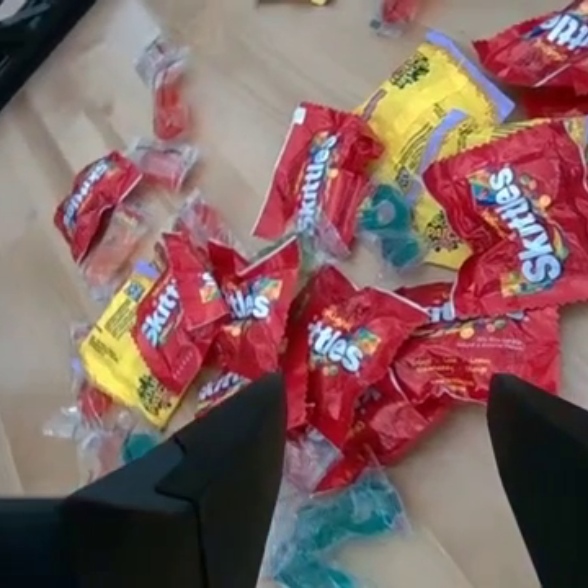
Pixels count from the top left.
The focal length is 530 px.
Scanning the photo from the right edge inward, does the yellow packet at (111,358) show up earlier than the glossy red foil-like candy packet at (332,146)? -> no
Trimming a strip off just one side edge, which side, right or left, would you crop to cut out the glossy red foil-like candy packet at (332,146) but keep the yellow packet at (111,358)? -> right
